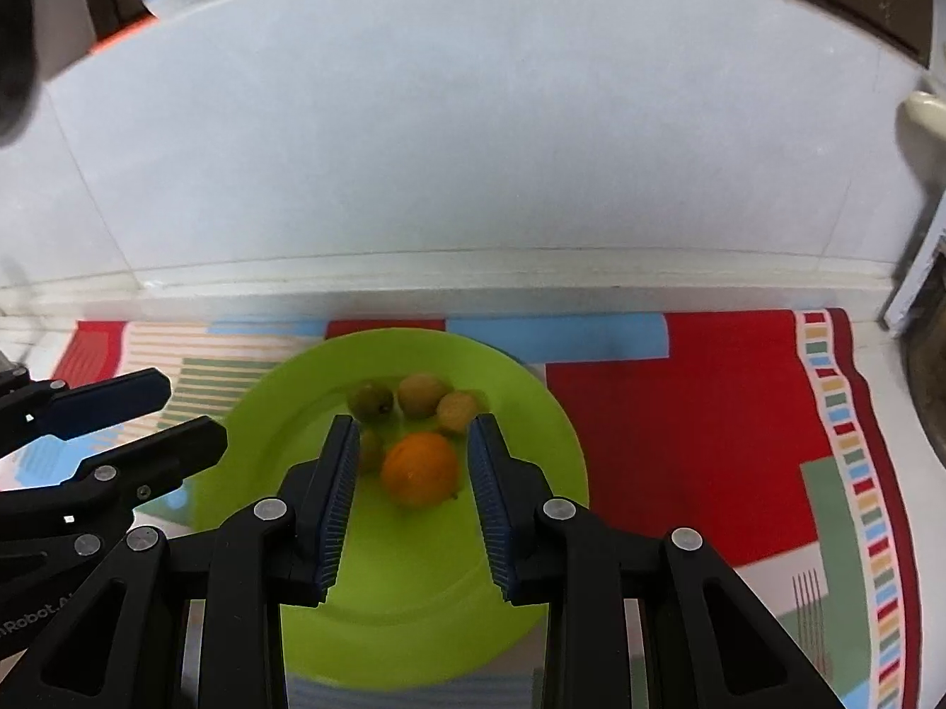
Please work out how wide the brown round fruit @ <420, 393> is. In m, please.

0.025 metres

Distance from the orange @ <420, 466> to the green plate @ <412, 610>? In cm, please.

7.5 centimetres

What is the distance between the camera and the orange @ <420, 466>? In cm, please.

20.2 centimetres

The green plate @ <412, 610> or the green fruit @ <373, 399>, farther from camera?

The green fruit

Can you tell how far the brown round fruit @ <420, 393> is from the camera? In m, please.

0.247 metres

